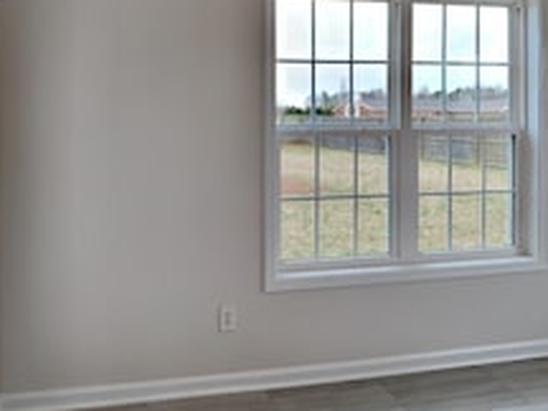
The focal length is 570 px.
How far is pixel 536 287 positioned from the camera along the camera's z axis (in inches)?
137

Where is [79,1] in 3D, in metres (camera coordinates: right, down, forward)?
(-0.89, -0.92, 2.34)

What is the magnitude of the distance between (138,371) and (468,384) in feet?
5.31

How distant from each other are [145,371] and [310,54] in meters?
1.75

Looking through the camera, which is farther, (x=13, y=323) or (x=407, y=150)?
(x=407, y=150)

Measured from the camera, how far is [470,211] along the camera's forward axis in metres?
3.41

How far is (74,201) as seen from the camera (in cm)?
246

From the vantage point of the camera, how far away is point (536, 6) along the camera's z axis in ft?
10.8

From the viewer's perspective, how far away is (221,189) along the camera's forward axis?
107 inches

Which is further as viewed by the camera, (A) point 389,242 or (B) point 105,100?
(A) point 389,242

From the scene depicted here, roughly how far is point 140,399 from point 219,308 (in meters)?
0.55

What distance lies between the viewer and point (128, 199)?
255cm

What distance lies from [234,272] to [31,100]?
1256 mm

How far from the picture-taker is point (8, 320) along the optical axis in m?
2.43

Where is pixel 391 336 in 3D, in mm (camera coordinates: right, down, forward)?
(543, 646, 3188)

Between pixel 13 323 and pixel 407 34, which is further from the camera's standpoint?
pixel 407 34

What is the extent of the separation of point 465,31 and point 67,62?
85.2 inches

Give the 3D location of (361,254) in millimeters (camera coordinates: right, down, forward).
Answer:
(400, 236, 3151)

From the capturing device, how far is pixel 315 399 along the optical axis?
2852 mm

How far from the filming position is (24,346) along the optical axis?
2.47 meters

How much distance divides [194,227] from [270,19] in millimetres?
1067
